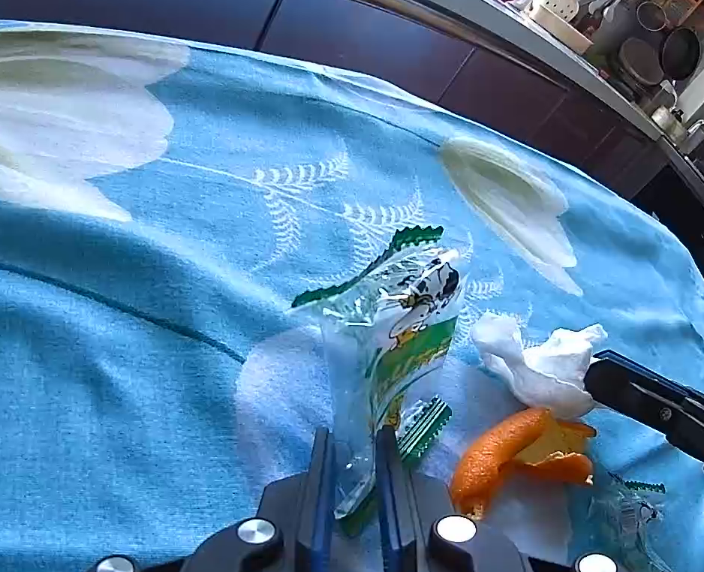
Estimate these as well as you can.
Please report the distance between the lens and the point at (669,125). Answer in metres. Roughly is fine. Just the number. 1.43
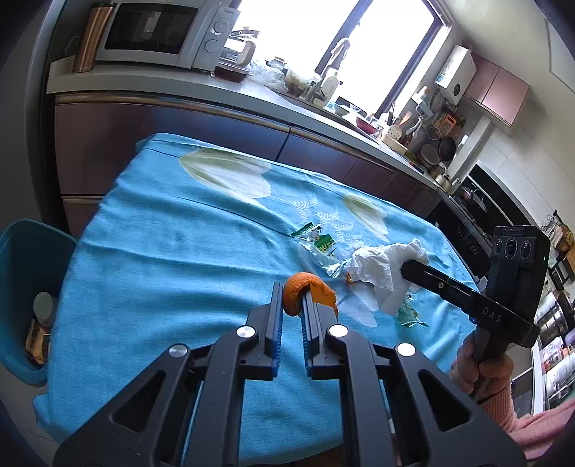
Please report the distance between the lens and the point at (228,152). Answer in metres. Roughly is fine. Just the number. 0.36
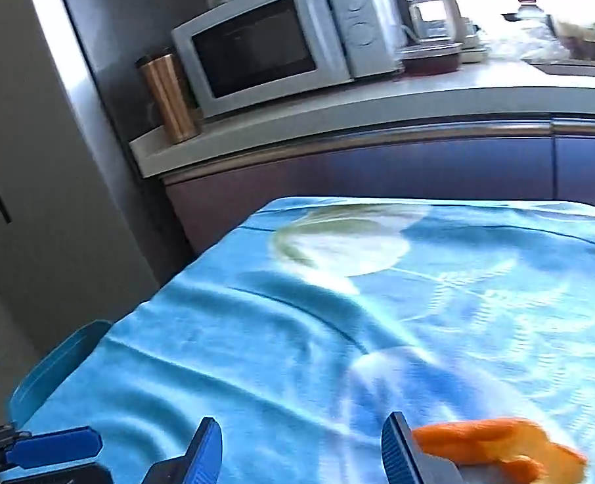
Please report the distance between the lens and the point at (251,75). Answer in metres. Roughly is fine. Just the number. 0.82
